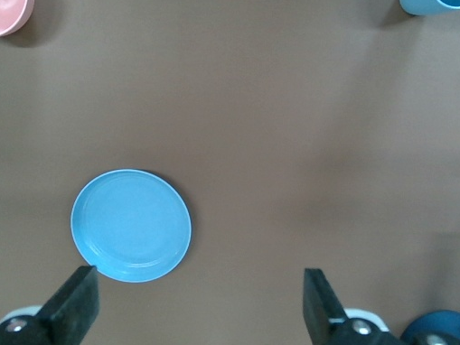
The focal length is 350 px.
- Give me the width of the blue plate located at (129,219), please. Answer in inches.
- 7.9 in.
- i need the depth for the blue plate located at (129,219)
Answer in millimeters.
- 591 mm.
